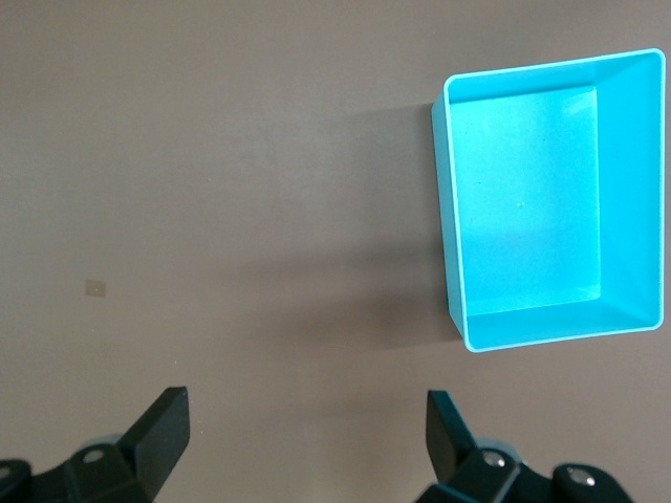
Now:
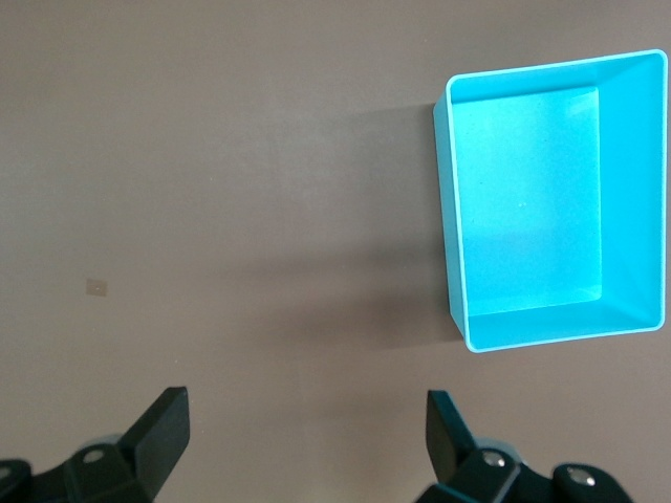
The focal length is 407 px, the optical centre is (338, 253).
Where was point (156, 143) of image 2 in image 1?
[155, 144]
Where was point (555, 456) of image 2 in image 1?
[555, 456]
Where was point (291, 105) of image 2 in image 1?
[290, 105]
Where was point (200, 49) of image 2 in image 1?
[198, 50]
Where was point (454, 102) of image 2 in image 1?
[452, 102]
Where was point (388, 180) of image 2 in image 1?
[386, 180]
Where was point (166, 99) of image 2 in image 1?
[164, 100]
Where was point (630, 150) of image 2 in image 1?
[628, 149]
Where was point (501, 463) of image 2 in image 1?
on the gripper
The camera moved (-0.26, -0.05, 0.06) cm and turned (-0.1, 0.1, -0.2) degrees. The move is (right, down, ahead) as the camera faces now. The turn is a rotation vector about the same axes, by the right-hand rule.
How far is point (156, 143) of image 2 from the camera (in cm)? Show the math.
Match in image 1: (155, 144)
Lens distortion: small
Corrected for the turn = (155, 144) rotated by (0.1, -0.1, 0.2) degrees = (154, 143)
Parallax in x = 154 - 156 = -2 px, too small to triangulate
Estimated depth ≈ 54.0 cm
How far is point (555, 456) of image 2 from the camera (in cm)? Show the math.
Match in image 1: (555, 456)
Lens distortion: small
Corrected for the turn = (555, 456) rotated by (0.1, -0.1, 0.2) degrees = (553, 456)
Parallax in x = 553 - 555 = -2 px, too small to triangulate
Estimated depth ≈ 61.0 cm
